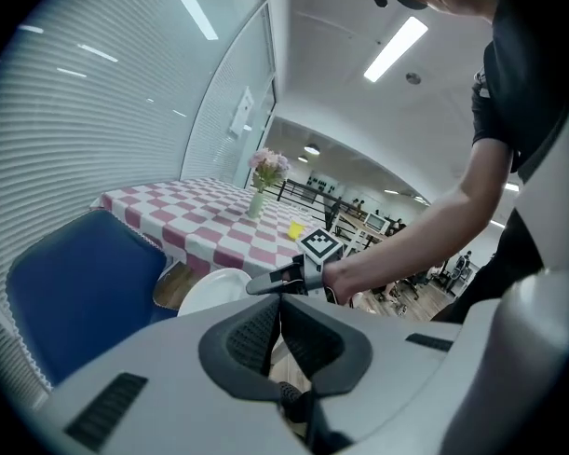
### If I'm looking through this camera, how far away is the spot at (406, 285)? A rough figure will do.
around 2.5 m

### Say the depth of the spot at (353, 169). A rough figure will do.
around 4.0 m

### I'd like the distance from the camera to the spot at (407, 273). A rough figure will do.
around 0.2 m

### Determine the distance from the spot at (350, 142) to the spot at (359, 126). A rough figure will do.
around 0.5 m

